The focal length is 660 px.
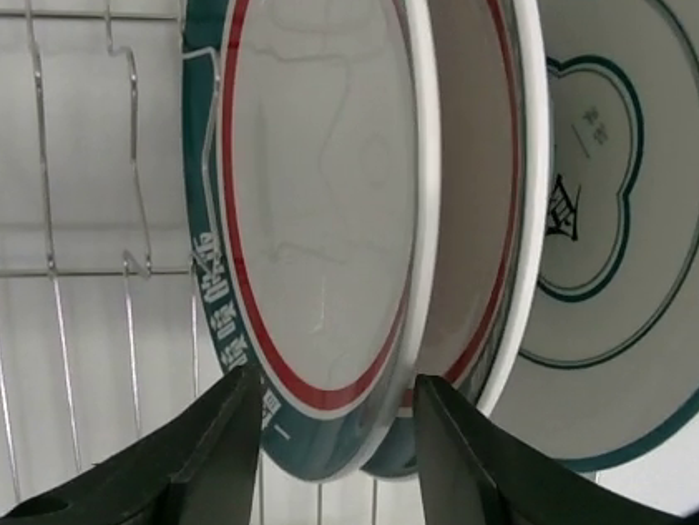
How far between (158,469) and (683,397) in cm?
13.0

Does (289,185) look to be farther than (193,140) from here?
No

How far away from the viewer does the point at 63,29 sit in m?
0.289

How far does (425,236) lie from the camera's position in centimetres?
12.9

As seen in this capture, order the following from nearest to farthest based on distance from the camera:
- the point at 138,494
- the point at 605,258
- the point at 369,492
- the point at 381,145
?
the point at 138,494 → the point at 381,145 → the point at 605,258 → the point at 369,492

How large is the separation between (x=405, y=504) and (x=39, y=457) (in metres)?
0.204

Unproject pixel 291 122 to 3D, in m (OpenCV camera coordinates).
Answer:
(-0.018, -0.042, 0.199)

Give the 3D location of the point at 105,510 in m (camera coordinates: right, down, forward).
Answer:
(-0.027, 0.027, 0.070)

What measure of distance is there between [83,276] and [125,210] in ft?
0.128

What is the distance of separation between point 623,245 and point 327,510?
0.251 metres

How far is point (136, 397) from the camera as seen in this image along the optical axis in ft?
1.092

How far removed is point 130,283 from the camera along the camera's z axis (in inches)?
12.62

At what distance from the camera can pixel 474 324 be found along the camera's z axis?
0.481 ft

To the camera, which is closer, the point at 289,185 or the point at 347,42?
the point at 347,42

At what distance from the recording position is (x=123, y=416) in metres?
0.336

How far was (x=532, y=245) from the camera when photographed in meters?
0.130

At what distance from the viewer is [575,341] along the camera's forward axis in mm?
200
